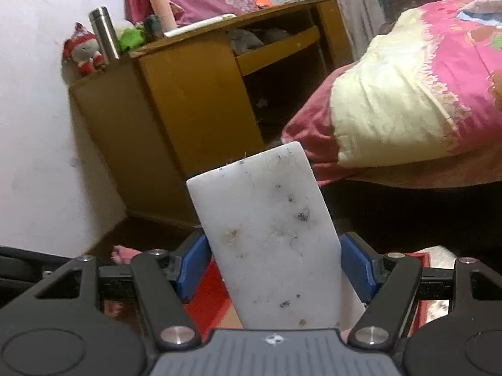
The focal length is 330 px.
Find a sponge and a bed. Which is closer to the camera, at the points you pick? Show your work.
Sponge: at (271, 241), depth ≈ 12.4 cm
Bed: at (492, 84), depth ≈ 36.5 cm
Comparison: 12.4 < 36.5
Closer to the camera: sponge
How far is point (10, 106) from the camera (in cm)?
79.7
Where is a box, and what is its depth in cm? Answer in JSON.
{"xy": [207, 300], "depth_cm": 41.3}
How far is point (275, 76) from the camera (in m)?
1.606
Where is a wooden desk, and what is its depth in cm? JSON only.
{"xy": [200, 100], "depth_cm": 89.4}
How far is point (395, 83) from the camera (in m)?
0.461
